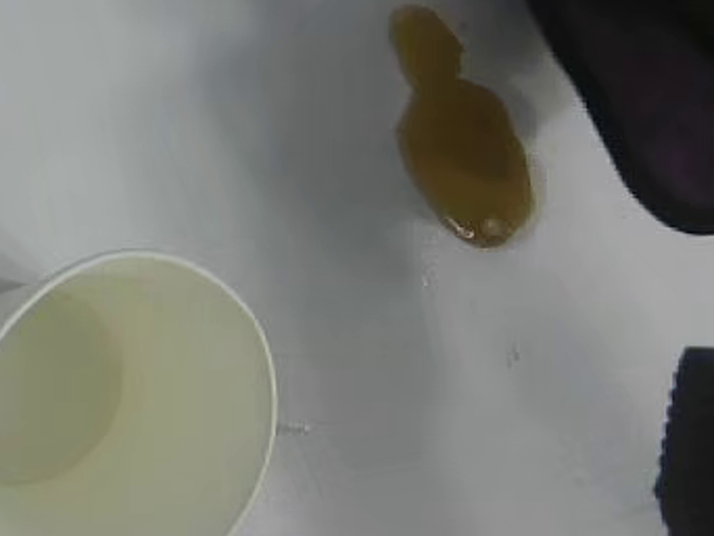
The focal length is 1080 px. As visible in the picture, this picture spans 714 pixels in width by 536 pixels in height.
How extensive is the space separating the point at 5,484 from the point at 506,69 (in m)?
0.217

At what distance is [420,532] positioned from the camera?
366 millimetres

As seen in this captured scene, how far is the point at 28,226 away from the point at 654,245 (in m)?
0.243

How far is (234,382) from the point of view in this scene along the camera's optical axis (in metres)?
0.264

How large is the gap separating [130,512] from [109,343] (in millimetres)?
56

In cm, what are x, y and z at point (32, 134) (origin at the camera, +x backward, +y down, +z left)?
(-29.2, -3.7, 9.0)

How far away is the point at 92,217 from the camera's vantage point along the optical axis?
302 millimetres

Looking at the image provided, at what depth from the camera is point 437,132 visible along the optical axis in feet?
1.199

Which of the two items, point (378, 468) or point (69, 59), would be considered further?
point (378, 468)

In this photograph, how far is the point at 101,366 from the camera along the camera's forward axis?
11.97 inches

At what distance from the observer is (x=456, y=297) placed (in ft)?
1.225

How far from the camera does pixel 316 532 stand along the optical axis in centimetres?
34.4

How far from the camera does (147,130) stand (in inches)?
12.23

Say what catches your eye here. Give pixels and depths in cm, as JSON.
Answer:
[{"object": "cup", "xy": [105, 451], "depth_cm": 30.1}, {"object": "stain", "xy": [462, 149], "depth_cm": 37.0}]

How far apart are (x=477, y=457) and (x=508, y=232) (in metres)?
0.078

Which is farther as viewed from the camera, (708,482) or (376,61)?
(376,61)

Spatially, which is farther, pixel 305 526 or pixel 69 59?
pixel 305 526

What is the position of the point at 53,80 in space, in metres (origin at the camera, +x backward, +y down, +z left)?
(-0.295, -0.052, 0.085)
